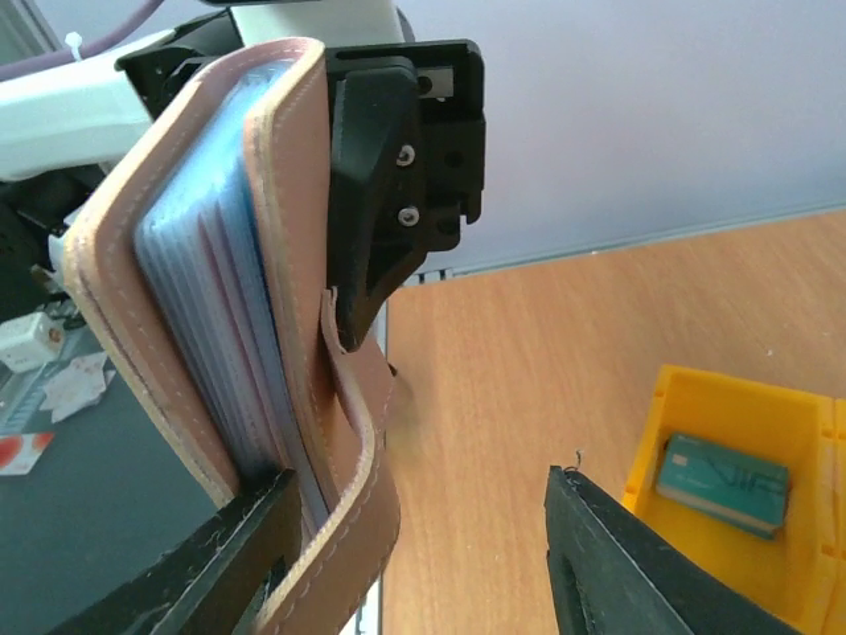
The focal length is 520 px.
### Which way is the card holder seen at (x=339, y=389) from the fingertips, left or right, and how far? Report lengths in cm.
1.5 cm left

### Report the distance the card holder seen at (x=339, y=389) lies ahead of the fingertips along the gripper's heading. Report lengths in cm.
0.7 cm

